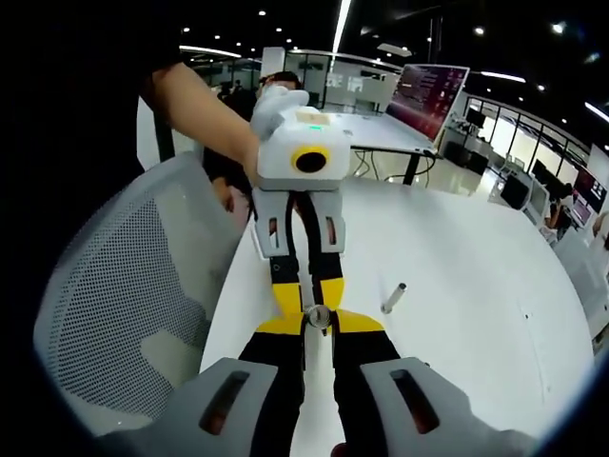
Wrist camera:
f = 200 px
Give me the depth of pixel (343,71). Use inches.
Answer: 158.5 inches
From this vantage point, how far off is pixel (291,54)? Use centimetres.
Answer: 384.2 centimetres
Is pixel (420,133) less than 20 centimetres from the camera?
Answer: nope
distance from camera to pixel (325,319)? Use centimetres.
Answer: 12.0 centimetres
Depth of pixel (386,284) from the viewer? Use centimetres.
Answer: 28.8 centimetres
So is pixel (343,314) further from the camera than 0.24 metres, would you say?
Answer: nope
